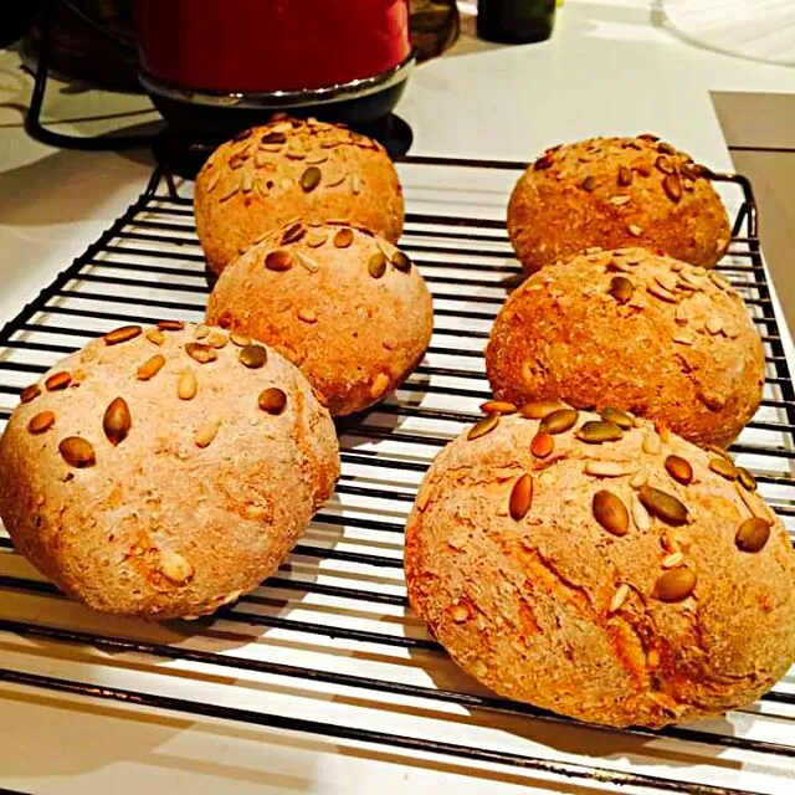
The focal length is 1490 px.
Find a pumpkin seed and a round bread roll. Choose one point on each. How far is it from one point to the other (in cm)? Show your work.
Pumpkin seed: pixel (610, 512), depth ≈ 38.7 cm
Round bread roll: pixel (603, 568), depth ≈ 38.5 cm
Difference in the image plane ≈ 1.4 cm
Depth difference = 38.7 - 38.5 = 0.2 cm
Total distance = √(difference in the image plane² + depth difference²) = √(1.4² + 0.2²) = 1.4 cm
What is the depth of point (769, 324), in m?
0.547
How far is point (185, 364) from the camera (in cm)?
43.5
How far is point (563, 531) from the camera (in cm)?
38.9
